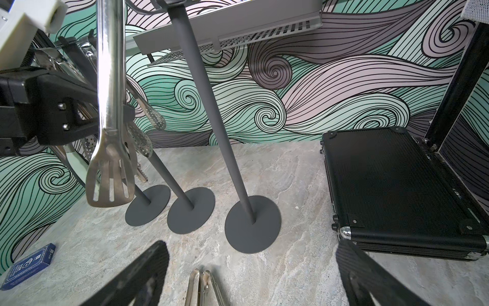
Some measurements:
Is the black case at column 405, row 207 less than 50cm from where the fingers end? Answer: Yes
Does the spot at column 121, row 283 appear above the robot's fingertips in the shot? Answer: No
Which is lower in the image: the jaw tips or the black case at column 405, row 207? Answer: The jaw tips
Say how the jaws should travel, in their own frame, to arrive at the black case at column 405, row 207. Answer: Right by 29.2cm / down by 14.5cm / forward by 18.5cm
